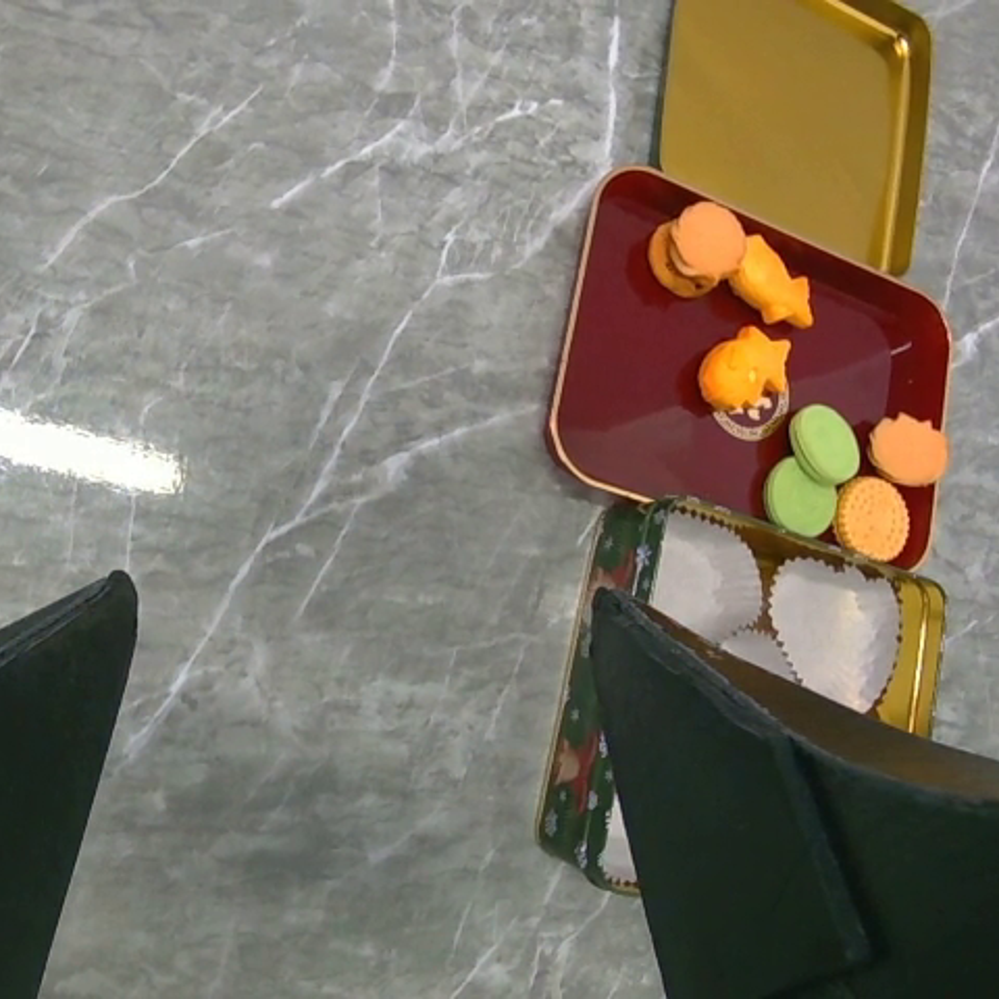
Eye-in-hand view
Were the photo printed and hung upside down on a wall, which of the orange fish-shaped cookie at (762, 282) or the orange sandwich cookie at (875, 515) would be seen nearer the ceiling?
the orange sandwich cookie

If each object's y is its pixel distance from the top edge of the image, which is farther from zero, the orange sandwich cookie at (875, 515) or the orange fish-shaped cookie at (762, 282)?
the orange sandwich cookie

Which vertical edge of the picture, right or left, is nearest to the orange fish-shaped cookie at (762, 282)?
right

